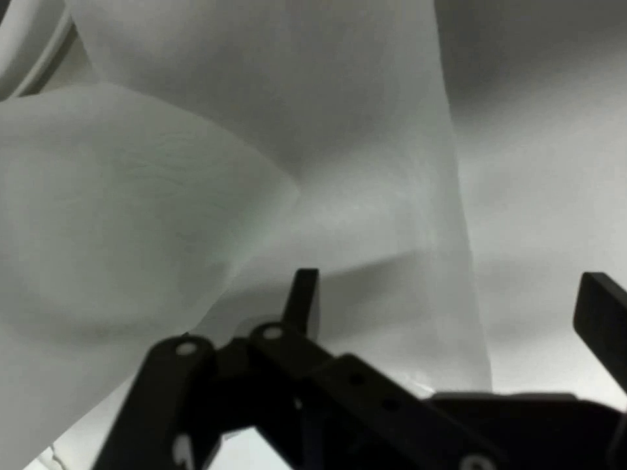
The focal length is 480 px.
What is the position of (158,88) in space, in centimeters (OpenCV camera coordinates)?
(-7.4, -7.1, 23.9)

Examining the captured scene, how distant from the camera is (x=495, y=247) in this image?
0.231 m

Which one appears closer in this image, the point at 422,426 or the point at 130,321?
the point at 422,426

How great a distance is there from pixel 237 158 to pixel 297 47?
5.8 cm

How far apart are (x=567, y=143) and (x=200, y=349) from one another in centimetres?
17.8

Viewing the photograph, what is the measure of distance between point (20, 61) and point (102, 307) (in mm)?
159

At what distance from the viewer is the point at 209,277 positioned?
0.227 m

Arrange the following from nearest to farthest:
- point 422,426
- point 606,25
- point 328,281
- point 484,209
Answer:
1. point 422,426
2. point 606,25
3. point 484,209
4. point 328,281

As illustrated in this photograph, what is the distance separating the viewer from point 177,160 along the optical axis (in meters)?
0.221

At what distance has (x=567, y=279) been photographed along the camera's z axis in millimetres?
223

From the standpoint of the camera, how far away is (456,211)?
0.747 ft

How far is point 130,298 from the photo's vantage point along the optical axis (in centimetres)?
20.4

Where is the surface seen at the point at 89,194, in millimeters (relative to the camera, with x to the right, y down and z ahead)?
(-90, -16, 202)

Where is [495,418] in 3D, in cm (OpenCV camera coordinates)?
(3.4, 3.4, 8.7)

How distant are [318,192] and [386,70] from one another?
2.68 inches

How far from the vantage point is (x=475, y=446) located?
70 millimetres

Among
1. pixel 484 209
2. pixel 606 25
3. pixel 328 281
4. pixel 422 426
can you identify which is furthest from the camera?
pixel 328 281

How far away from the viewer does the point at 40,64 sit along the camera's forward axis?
277 mm

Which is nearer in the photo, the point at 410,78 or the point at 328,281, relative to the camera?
the point at 410,78

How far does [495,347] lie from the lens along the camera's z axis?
9.87 inches

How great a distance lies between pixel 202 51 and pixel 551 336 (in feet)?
0.728

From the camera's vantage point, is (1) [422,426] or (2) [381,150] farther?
(2) [381,150]

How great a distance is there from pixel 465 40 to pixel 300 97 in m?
0.078
